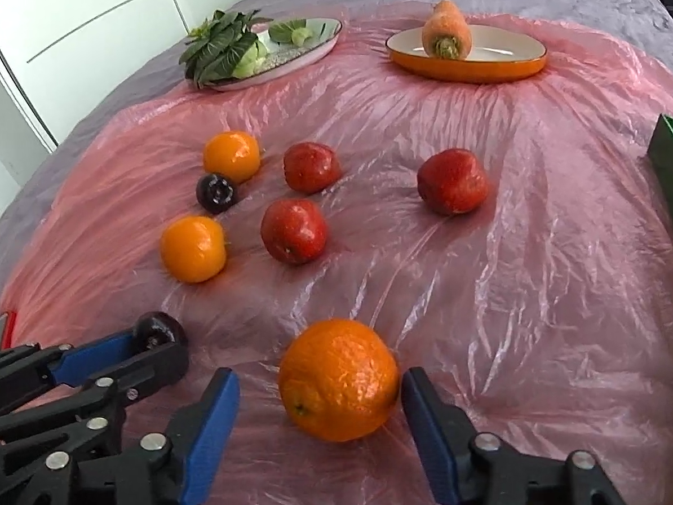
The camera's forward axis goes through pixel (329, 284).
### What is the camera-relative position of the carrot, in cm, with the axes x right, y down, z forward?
11.3, -22.0, 23.2

